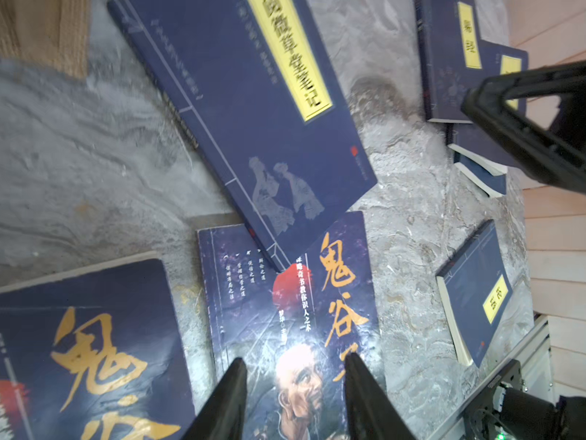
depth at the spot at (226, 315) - 15.9cm.
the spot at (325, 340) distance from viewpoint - 19.5cm.
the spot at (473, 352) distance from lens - 31.8cm.
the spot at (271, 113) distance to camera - 17.9cm.
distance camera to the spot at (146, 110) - 15.6cm.
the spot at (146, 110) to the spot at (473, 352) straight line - 43.2cm.
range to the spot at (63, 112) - 13.5cm.
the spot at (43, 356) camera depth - 11.3cm.
